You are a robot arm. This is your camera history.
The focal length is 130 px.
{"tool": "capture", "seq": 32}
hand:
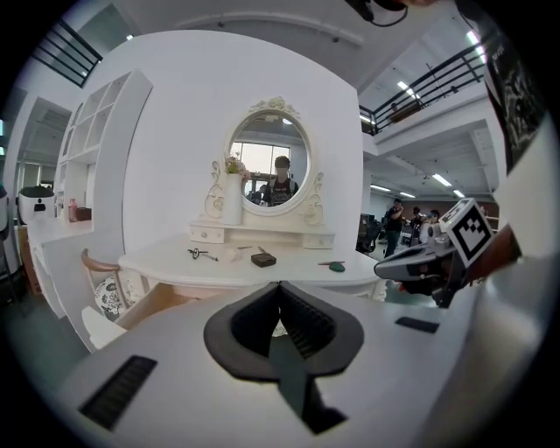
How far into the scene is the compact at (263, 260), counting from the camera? 39.9 cm
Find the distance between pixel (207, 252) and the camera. 45.0 cm
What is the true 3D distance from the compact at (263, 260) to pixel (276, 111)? 78.7 cm
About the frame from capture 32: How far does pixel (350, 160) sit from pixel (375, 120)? 330.1 cm
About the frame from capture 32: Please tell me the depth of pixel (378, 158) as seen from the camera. 254.1 cm
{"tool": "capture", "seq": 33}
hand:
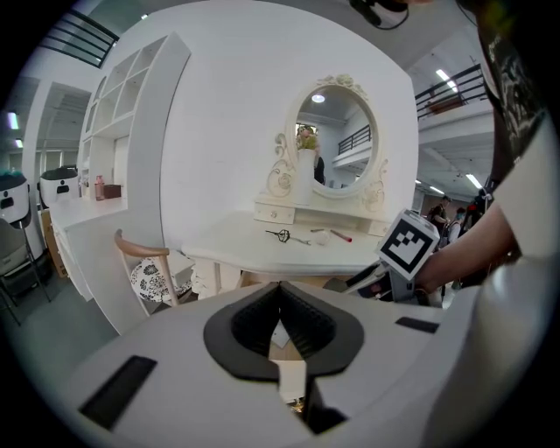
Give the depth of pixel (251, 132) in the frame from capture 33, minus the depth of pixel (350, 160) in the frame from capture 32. -18.1 cm
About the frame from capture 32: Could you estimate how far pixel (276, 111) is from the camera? 62.9 cm
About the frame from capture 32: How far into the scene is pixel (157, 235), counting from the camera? 64.6 cm
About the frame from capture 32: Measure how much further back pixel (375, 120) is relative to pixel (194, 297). 199.3 cm
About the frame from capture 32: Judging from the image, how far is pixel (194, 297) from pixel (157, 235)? 56.7 cm
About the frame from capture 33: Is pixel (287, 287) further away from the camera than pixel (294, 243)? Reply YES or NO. NO
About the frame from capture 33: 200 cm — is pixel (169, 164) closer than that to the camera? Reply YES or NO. YES
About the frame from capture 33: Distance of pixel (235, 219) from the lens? 52.9 cm
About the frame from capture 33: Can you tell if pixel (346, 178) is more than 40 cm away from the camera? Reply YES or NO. YES
